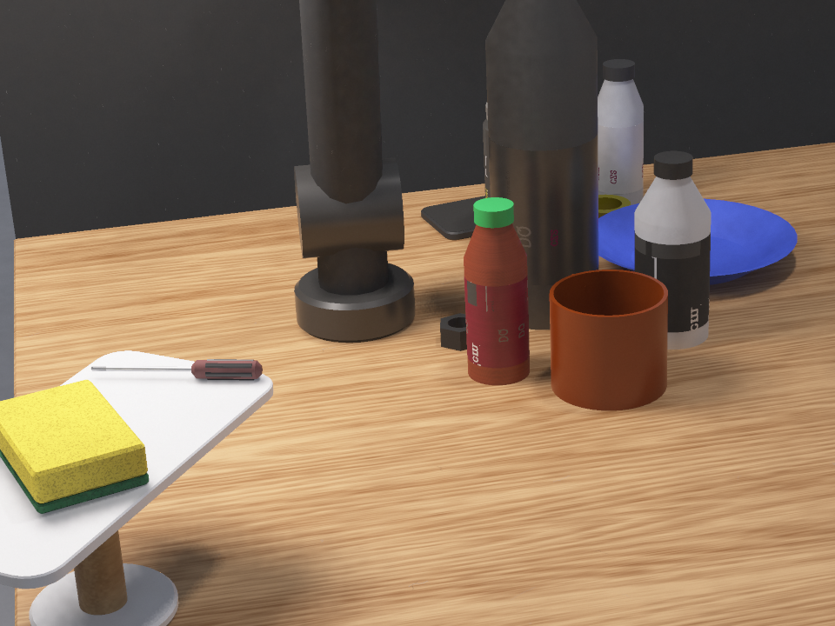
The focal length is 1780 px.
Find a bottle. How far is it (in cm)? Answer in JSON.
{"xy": [620, 132], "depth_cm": 166.8}
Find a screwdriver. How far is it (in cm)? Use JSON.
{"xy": [203, 369], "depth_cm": 113.5}
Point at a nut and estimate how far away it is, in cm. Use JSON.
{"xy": [453, 332], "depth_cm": 142.6}
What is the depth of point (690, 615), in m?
1.077
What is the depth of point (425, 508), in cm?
120.8
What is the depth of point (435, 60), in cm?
197.3
